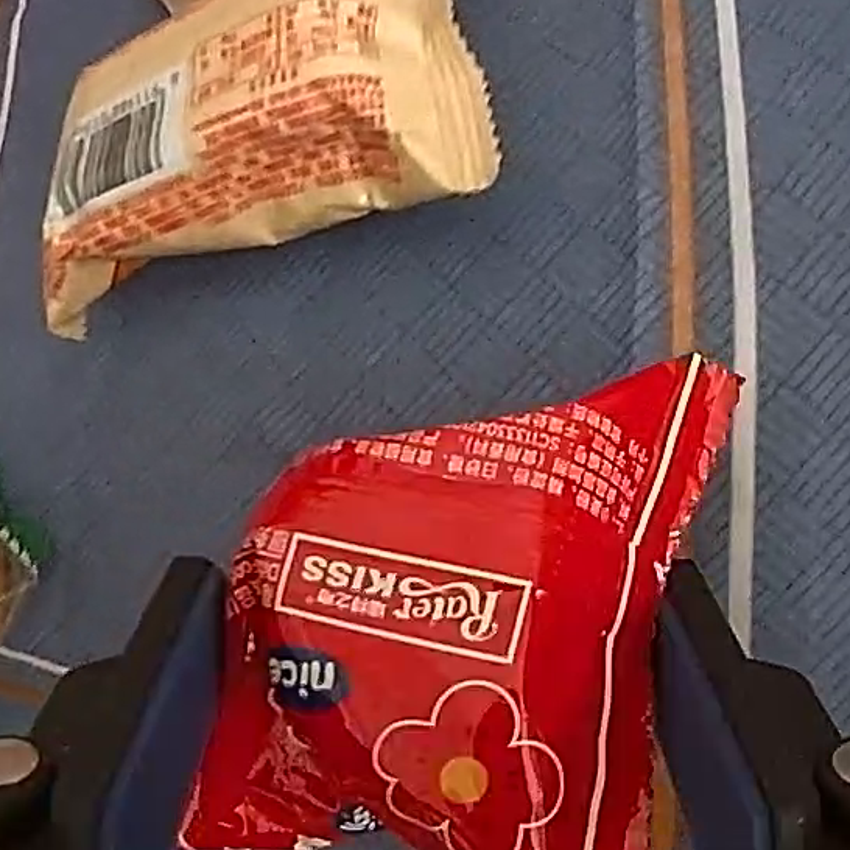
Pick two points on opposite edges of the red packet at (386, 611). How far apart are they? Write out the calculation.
True size ~ 4.7 cm
Edges: (231, 583), (650, 659)
Size in the image = sqrt((650 - 231)**2 + (659 - 583)**2) = 426 px
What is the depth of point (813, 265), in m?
0.13
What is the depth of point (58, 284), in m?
0.18
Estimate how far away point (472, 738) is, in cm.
9.0
